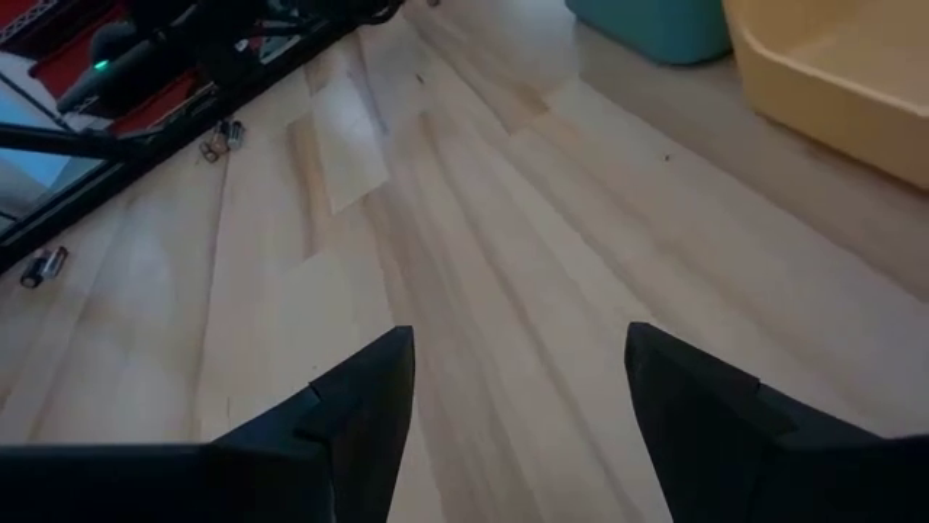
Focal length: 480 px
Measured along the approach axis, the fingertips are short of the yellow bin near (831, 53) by 0.105 metres.
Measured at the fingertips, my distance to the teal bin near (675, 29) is 0.173 metres.
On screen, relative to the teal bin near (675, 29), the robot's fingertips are lower.
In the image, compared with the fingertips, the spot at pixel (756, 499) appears lower.
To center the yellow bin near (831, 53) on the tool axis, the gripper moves 0.131 metres right and 0.068 metres up.
